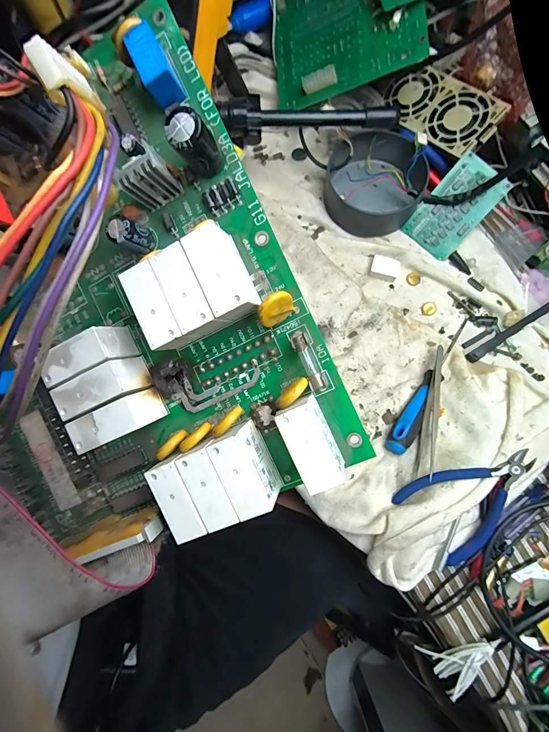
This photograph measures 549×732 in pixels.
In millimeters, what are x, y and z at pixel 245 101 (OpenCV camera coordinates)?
(-27, -252, 320)

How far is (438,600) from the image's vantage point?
30.3 centimetres

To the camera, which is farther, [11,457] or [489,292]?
[489,292]

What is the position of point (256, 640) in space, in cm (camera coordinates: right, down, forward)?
(-1.9, 28.3, 34.6)

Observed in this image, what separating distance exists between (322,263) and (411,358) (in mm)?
139

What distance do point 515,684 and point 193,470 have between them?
383 mm

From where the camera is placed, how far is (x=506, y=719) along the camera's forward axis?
283mm

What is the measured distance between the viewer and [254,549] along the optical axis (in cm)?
37.4

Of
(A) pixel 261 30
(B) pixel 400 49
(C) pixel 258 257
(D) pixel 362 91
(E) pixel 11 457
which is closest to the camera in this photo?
(C) pixel 258 257

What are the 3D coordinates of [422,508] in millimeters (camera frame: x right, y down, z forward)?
(127, 122, 289)

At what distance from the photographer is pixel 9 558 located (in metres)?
0.112

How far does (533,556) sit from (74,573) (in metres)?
0.383

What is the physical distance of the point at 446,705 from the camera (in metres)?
0.553

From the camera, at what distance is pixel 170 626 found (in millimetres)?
347

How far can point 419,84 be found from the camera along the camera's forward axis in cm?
37.7

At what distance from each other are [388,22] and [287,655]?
4.035 ft

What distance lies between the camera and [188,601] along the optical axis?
0.361 m

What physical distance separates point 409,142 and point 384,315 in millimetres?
199

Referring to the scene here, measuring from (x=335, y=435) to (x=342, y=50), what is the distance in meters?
0.440

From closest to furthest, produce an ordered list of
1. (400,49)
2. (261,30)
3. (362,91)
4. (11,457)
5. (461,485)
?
1. (11,457)
2. (461,485)
3. (400,49)
4. (362,91)
5. (261,30)

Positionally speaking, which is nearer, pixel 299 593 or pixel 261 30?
pixel 299 593

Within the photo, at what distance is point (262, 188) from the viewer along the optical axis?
0.395 metres

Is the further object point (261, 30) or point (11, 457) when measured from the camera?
point (261, 30)
